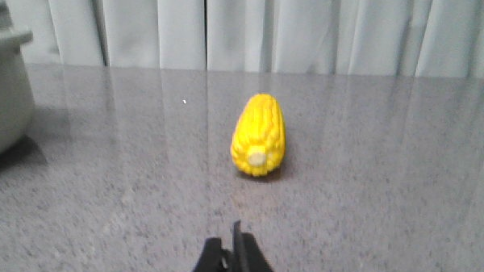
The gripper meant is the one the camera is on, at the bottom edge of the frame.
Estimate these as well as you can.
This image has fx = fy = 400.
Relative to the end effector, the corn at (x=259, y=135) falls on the right.
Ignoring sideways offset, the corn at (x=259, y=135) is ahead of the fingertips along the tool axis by 0.244 m.
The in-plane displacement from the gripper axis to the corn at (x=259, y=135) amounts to 0.028 m to the right and 0.035 m down.
